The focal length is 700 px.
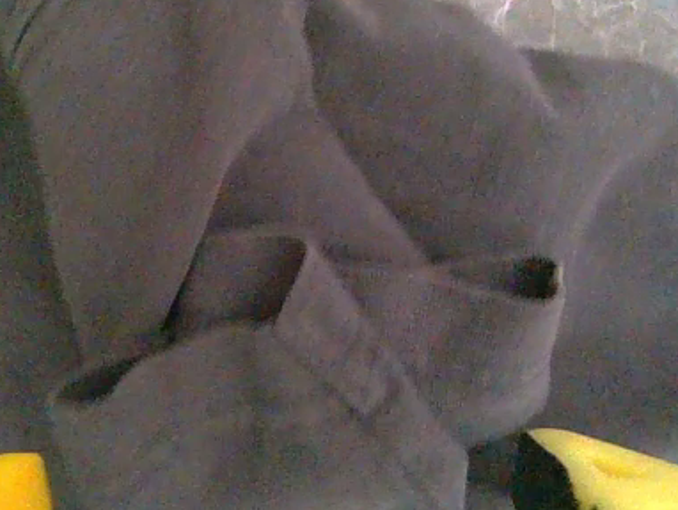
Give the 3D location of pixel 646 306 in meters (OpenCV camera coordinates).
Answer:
(0.089, 0.015, 0.214)

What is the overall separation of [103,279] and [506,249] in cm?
9.8

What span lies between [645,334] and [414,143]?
9.7cm

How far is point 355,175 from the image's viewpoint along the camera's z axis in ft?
0.545

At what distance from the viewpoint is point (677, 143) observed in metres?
0.205

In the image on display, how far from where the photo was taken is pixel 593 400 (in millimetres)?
207

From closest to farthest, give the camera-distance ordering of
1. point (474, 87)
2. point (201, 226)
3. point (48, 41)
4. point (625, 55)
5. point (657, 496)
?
1. point (657, 496)
2. point (48, 41)
3. point (201, 226)
4. point (474, 87)
5. point (625, 55)

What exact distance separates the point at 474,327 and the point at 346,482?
43mm

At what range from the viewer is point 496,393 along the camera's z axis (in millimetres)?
165

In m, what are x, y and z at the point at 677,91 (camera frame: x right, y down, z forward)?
(0.096, -0.047, 0.206)

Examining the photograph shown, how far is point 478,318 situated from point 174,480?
0.241ft

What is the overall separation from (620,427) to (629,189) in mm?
67

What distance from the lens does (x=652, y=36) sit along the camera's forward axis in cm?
22.4

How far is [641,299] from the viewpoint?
0.213 meters

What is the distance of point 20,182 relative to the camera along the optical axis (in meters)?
0.156

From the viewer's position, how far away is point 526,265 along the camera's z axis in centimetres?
17.4

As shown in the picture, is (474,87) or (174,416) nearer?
(174,416)

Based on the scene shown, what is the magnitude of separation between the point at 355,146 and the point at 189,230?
5.1 centimetres

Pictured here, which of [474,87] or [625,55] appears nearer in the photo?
[474,87]

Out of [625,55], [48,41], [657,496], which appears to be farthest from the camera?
[625,55]

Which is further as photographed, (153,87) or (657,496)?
(153,87)

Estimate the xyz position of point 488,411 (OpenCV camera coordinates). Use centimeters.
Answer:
(3.4, 3.6, 16.7)

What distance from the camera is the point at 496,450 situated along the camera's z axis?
0.184 meters
